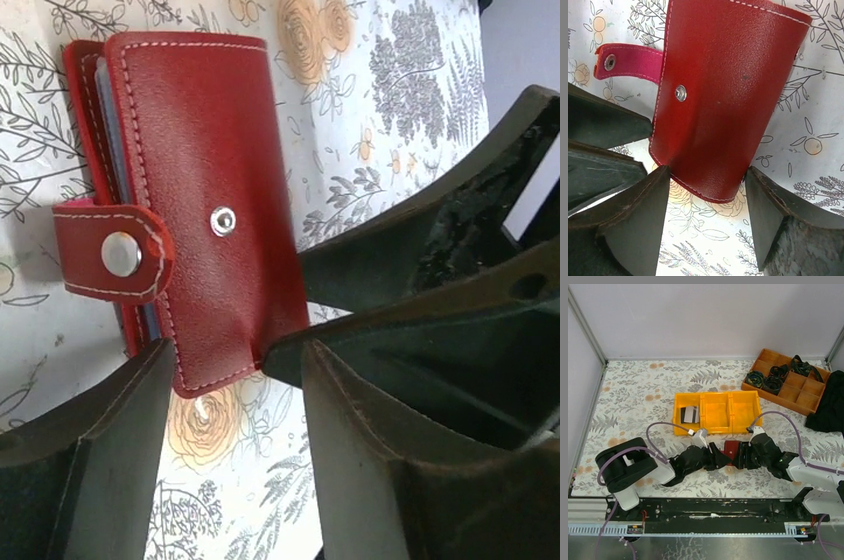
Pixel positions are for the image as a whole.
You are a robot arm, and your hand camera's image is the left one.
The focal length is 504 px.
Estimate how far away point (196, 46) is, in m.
0.139
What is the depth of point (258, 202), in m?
0.161
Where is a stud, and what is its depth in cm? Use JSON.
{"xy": [223, 219], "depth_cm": 15.0}
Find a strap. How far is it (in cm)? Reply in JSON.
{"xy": [112, 252], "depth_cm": 11.4}
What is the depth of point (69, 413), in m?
0.089
